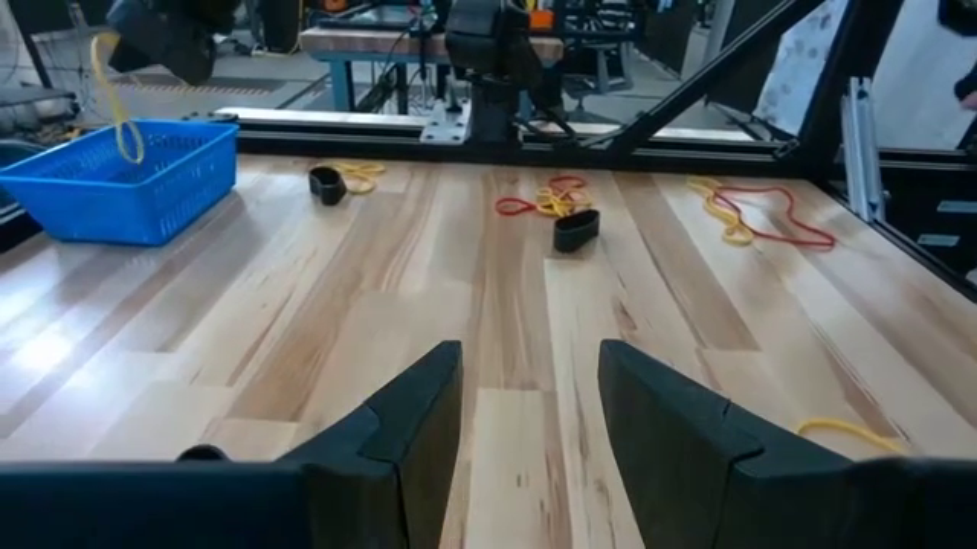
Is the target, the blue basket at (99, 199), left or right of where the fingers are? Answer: Left.
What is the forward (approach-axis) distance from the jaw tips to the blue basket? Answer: 252 mm.
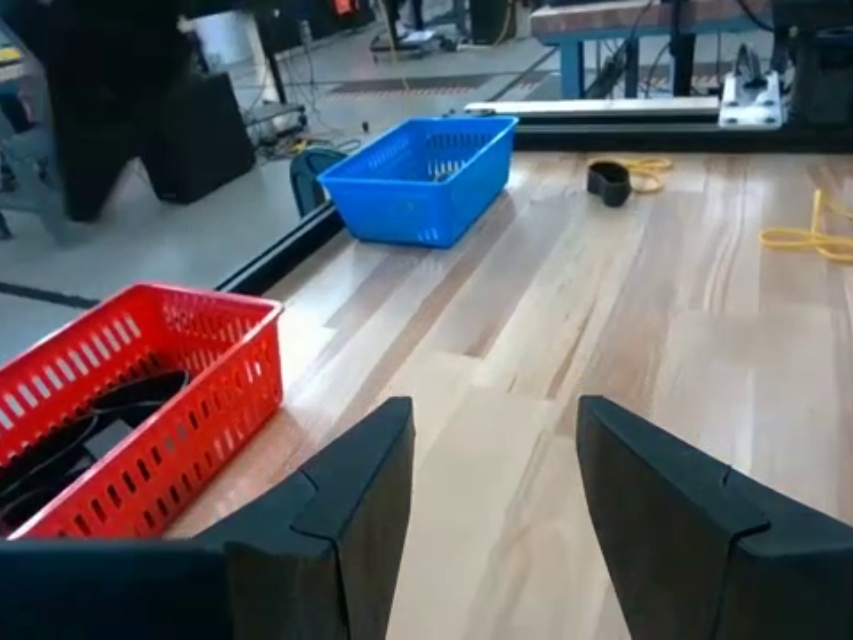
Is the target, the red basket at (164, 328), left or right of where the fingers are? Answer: Left.
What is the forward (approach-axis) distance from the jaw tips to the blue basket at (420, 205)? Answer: 319 mm.
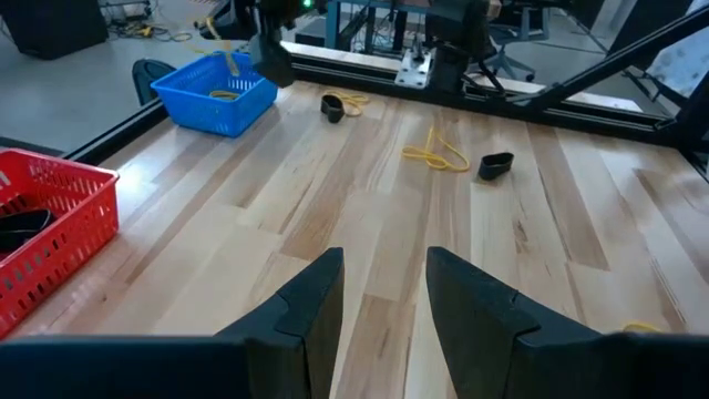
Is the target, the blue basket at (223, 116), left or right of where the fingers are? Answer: Left.
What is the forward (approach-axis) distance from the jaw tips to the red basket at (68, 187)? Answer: 197 mm.
